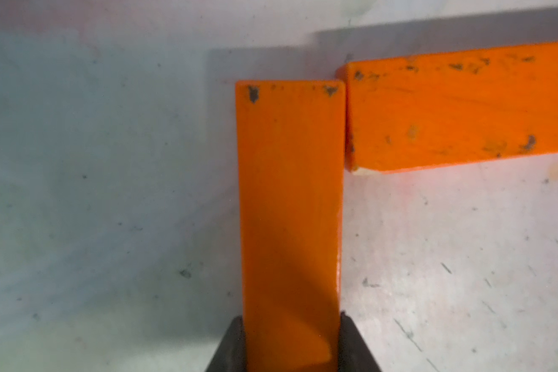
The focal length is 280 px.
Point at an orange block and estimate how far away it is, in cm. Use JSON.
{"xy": [470, 105], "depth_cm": 7.7}
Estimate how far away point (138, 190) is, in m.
0.09
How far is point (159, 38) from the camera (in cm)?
8.0
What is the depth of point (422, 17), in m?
0.08
